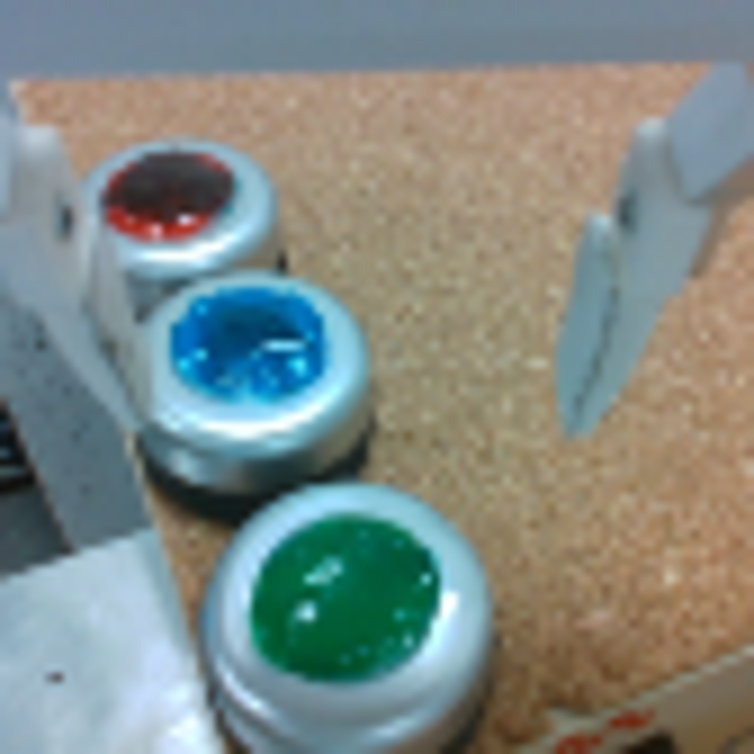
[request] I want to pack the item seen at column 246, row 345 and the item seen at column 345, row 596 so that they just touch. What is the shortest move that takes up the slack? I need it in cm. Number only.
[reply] 4
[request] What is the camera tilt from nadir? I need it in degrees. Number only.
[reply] 41
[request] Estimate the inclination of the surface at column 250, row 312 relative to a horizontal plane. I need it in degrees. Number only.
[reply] 9
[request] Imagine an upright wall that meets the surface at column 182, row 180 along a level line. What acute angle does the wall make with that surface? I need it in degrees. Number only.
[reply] 88
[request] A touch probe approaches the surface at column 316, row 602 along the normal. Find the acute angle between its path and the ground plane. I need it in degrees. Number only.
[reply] 81
